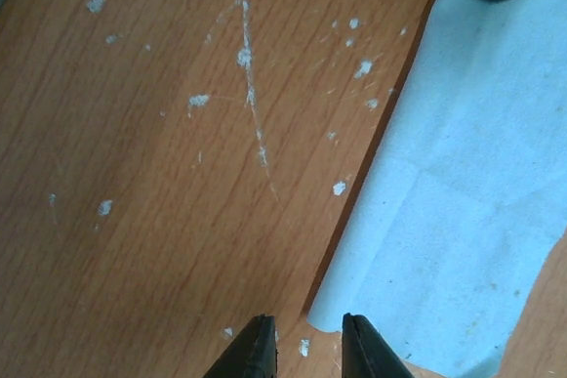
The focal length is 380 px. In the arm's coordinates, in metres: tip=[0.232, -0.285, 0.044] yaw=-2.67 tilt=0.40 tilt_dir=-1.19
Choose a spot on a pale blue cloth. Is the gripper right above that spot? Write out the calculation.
Pale blue cloth: at (506, 110)
Where the gripper would land: (304, 298)
Error right in the image ~ 0.069 m
Error up in the image ~ 0.063 m
Image right, in the arm's axes = (cos(yaw), sin(yaw)) = (cos(-2.67), sin(-2.67)) = (-0.891, -0.454)
Image up, in the arm's axes = (-sin(yaw), cos(yaw)) = (0.454, -0.891)
Move = error right * image right + error up * image up = 0.069 * (-0.891, -0.454) + 0.063 * (0.454, -0.891) = (-0.033, -0.087) m
New position = tip + move = (0.232, -0.285) + (-0.033, -0.087) = (0.199, -0.372) m
Length of the move = sqrt((-0.033)**2 + (-0.087)**2) = 0.093 m
Lined up (within 0.02 m)? 0.093 >= 0.02, so no
